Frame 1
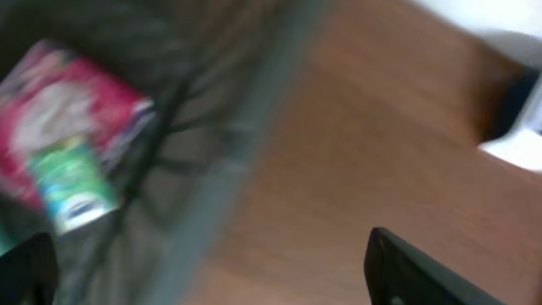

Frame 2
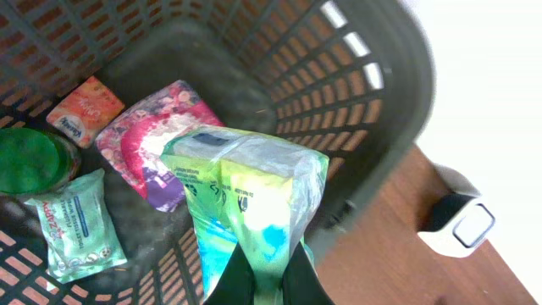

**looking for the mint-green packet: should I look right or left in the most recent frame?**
Left.

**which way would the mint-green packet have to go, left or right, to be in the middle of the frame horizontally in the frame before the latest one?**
Right.

